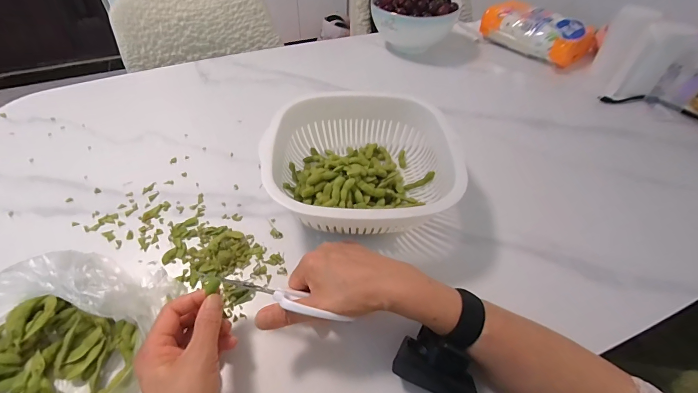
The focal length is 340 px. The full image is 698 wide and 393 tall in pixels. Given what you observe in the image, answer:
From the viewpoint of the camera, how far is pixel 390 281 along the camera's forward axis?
0.992 ft

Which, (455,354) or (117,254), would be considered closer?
(455,354)

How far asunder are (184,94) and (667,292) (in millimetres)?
804

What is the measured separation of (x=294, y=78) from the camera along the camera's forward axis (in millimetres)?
698

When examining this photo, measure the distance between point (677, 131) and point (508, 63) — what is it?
349 mm

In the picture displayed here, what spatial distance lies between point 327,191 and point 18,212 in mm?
422

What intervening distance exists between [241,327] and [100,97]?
0.556 metres

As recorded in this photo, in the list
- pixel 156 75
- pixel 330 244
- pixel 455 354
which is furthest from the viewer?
pixel 156 75

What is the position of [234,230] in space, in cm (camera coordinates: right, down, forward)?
(-14.7, 4.4, 43.3)

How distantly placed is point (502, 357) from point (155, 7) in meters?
0.969

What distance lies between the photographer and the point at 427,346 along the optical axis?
30.4 cm

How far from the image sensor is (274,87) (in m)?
0.672

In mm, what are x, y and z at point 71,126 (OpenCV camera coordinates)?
(-481, -122, 572)

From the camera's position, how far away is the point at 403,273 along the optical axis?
1.007 ft

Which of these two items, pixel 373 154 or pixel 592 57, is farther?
pixel 592 57

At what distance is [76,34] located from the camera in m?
2.003

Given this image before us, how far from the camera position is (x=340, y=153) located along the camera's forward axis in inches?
21.31

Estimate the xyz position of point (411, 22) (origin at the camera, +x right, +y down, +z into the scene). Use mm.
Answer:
(134, -378, 728)

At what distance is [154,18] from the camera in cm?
78.8

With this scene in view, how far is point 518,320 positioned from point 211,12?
94.5cm

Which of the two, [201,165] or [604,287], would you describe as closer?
[604,287]

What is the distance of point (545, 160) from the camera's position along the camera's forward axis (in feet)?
1.906

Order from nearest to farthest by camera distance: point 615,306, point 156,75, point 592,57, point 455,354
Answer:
point 455,354, point 615,306, point 156,75, point 592,57
